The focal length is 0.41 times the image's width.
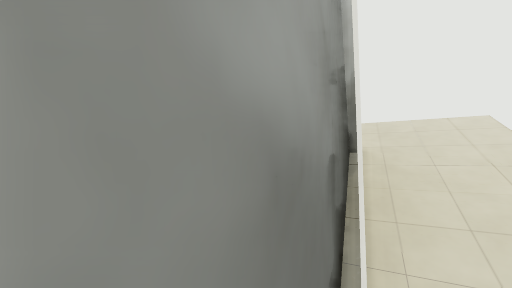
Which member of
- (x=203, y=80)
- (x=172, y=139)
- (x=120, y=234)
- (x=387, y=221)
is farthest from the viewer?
(x=387, y=221)

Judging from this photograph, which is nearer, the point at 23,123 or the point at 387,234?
the point at 23,123

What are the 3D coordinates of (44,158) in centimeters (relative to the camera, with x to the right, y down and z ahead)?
(-7.4, 0.5, 7.7)

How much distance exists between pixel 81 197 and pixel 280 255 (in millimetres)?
256

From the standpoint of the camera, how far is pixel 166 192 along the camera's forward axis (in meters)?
0.124

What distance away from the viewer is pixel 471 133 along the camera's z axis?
179.1cm

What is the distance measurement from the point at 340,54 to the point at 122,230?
1461 millimetres

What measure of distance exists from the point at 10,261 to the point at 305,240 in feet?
1.332

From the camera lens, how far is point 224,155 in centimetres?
17.8

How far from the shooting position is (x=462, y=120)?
6.623ft

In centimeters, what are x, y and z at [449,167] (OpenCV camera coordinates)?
(129.9, 15.8, 147.5)

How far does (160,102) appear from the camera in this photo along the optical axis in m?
0.122

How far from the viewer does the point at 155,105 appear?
0.392 ft

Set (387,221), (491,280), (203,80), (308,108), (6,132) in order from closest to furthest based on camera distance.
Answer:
(6,132)
(203,80)
(308,108)
(491,280)
(387,221)

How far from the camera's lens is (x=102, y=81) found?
0.312 feet

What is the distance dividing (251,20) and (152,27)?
13.9cm

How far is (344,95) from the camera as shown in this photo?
5.029 ft

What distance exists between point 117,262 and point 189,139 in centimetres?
7.3

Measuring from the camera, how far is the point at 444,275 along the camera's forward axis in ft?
2.925

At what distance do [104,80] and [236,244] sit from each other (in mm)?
156

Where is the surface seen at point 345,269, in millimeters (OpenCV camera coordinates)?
(408, 572, 1002)

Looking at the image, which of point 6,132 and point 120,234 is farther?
point 120,234
